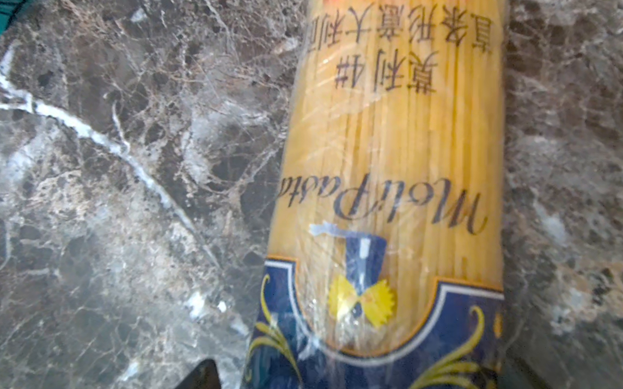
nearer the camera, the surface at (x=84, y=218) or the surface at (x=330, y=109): The surface at (x=330, y=109).
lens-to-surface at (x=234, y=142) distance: 16 cm.
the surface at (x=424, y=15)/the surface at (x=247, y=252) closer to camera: The surface at (x=424, y=15).
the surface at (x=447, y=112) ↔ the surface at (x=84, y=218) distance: 16 cm.
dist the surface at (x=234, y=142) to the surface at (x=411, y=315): 10 cm.
